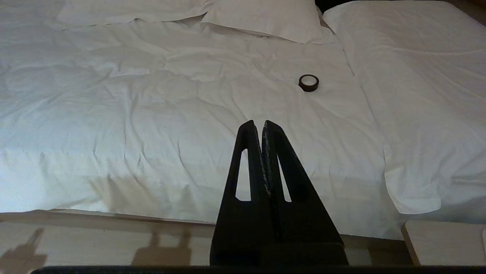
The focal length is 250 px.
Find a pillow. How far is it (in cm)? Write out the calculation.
Location: (286, 19)
Opposite edges: (202, 19), (319, 21)
Size in the image = √((319 − 202)² + (21 − 19)²) = 117 px
Actual size ≈ 41.7 cm
Depth = focal length × actual size ÷ size in the image = 250 × 41.7 ÷ 117 = 89.1 cm
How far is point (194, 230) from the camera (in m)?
0.947
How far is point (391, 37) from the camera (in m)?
0.692
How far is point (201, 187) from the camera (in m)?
0.546
